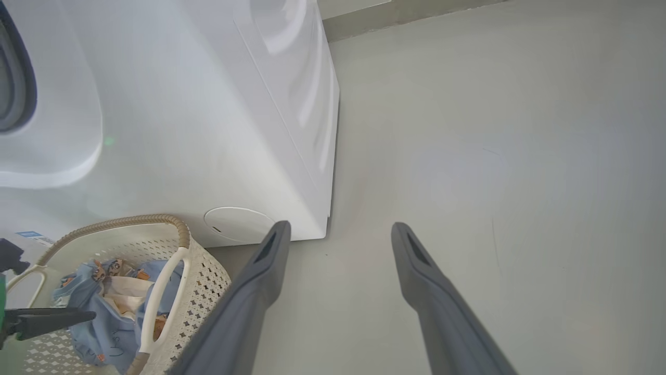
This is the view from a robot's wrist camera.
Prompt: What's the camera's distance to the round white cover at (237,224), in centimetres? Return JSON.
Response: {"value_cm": 34.6}

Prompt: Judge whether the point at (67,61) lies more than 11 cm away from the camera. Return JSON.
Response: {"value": true}

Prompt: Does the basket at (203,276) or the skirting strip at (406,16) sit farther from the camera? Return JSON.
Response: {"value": "skirting strip"}

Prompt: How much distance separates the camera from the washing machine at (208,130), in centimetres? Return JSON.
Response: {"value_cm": 22.3}

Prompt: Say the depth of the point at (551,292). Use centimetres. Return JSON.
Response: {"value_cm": 27.4}

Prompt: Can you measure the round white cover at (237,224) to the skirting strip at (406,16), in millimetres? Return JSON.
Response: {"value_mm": 732}

